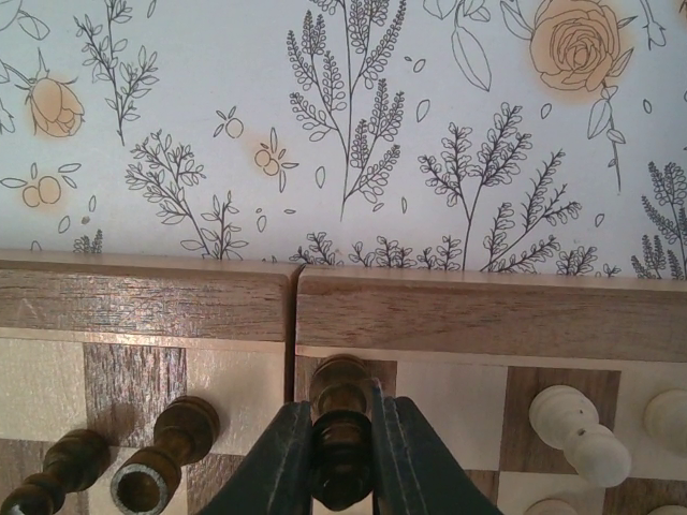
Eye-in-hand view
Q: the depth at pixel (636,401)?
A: about 124 mm
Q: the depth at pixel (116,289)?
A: about 125 mm
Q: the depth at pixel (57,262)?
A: about 128 mm
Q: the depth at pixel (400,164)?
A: about 143 mm
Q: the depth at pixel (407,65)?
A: about 139 mm
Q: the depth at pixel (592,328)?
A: about 122 mm
